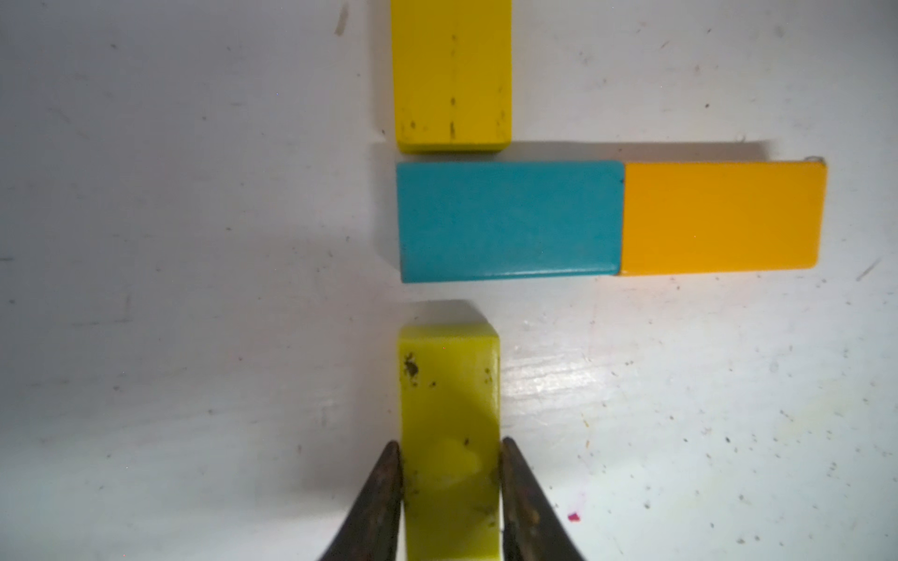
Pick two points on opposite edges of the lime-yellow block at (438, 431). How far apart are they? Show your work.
Actual size ≈ 2.6 cm
Opposite edges: (401, 432), (499, 431)
Apparent size = √((499 − 401)² + (432 − 431)²) = 98 px
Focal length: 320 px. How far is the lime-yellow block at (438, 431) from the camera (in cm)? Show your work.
Distance = focal length × actual size / apparent size = 320 × 2.6 / 98 = 8.5 cm
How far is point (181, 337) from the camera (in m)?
0.093
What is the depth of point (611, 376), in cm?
10.4
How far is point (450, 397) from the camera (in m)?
0.083
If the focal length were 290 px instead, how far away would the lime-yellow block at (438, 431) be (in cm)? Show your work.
Distance = focal length × actual size / apparent size = 290 × 2.6 / 98 = 7.7 cm
